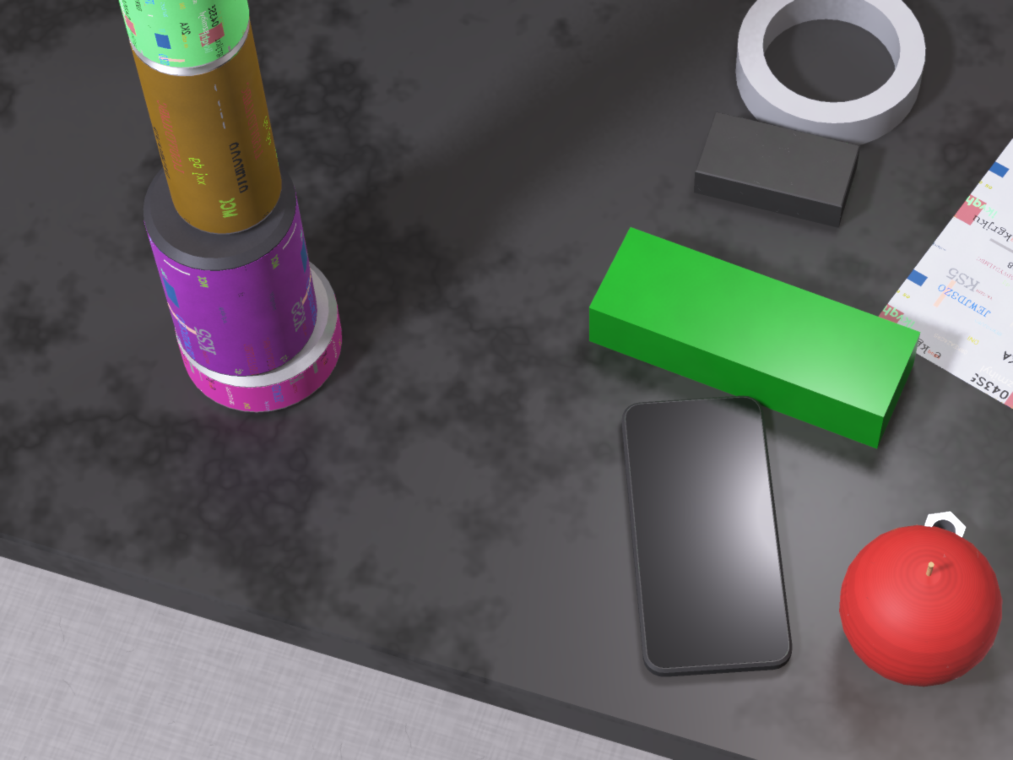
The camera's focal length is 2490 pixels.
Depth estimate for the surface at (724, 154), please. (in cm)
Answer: 135 centimetres.
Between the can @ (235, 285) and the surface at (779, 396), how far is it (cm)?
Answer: 29 centimetres.
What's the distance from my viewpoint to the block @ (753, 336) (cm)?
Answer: 128 centimetres.
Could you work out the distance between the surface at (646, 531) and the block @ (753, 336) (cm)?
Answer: 12 centimetres.
